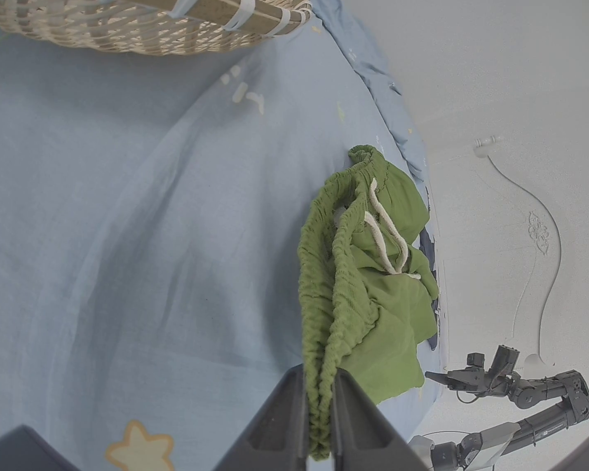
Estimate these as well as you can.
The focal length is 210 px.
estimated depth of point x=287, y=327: 15.0 centimetres
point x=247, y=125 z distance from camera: 16.0 centimetres
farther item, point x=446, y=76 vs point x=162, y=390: point x=446, y=76
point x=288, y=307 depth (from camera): 15.5 centimetres
